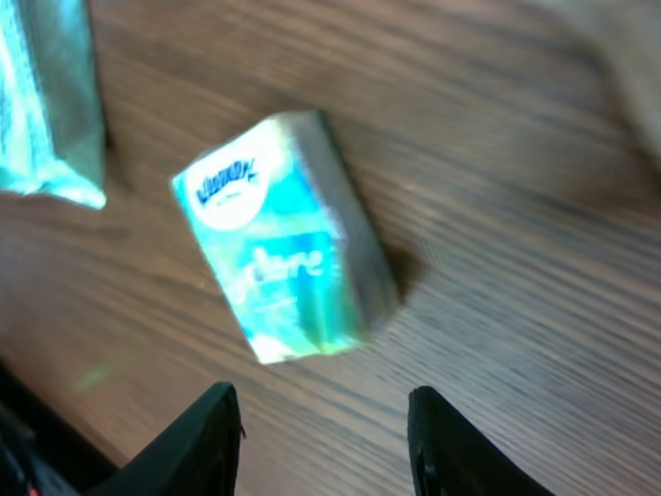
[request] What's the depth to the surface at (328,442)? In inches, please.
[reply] 8 in
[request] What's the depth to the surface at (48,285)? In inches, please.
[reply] 11 in
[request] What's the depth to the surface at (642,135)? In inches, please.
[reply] 4 in
